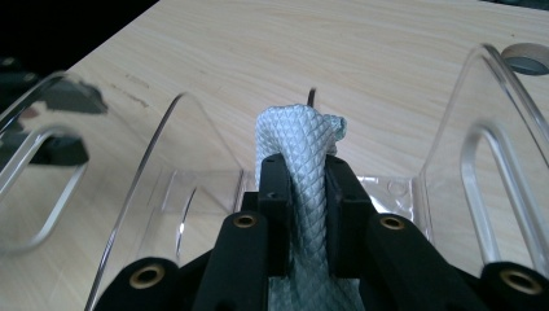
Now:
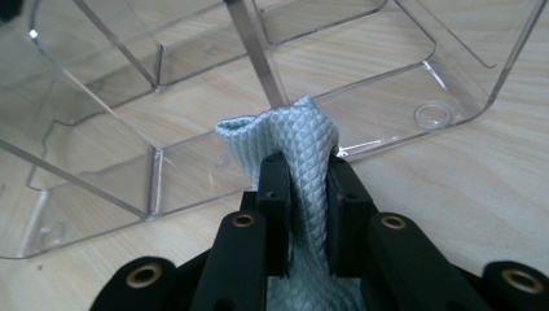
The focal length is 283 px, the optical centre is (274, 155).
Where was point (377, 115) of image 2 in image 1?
hidden
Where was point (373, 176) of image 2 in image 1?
hidden
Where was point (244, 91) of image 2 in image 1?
hidden
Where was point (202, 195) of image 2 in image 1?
hidden
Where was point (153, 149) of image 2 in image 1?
hidden
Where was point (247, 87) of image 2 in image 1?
hidden
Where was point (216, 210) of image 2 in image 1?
hidden
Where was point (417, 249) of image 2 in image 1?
on the gripper
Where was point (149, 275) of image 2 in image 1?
on the gripper
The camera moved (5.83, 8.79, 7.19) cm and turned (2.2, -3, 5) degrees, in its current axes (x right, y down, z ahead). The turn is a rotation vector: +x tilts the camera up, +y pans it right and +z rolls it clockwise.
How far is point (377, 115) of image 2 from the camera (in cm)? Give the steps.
In image 1: hidden, so can't triangulate
Estimated depth ≈ 14.0 cm
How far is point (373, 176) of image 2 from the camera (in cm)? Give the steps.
In image 1: hidden, so can't triangulate
Estimated depth ≈ 12.3 cm
